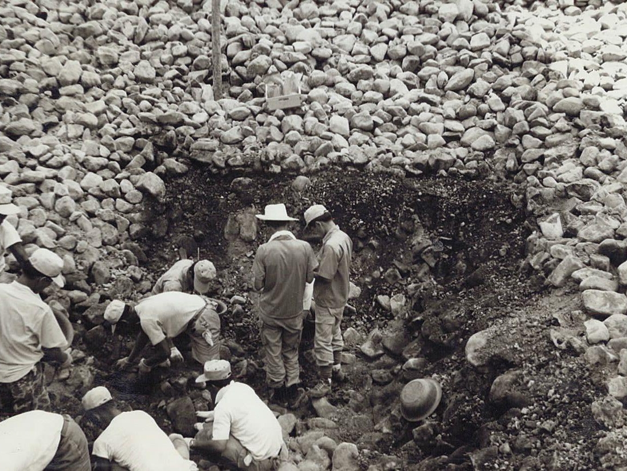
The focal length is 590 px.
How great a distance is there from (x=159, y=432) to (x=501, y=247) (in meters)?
4.04

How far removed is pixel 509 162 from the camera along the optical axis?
7038 mm

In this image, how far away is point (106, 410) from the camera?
4.54 meters

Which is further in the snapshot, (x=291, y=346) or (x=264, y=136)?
(x=264, y=136)

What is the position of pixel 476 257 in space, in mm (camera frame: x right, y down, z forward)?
(1796, 245, 6501)

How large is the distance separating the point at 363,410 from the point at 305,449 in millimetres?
812

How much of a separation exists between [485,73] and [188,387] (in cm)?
559

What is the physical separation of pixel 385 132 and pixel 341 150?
67cm

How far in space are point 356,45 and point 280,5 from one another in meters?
1.51

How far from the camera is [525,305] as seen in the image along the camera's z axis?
546 cm

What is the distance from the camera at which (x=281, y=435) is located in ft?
15.4

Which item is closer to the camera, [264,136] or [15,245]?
[15,245]

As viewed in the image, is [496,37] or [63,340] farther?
[496,37]

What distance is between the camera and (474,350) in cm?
517

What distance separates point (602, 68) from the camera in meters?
7.60

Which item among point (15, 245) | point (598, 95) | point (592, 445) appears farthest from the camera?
point (598, 95)

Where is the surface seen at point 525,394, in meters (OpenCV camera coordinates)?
(1.64, 1.22, 4.56)

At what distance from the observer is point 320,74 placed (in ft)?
26.8

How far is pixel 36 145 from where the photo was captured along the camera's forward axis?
6.75 metres

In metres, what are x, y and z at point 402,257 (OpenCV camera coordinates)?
(1.04, 0.25, 6.92)

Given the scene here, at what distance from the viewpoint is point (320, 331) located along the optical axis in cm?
583

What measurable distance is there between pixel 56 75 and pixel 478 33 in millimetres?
5757

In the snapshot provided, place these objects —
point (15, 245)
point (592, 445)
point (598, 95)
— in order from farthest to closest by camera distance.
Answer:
point (598, 95) > point (15, 245) > point (592, 445)
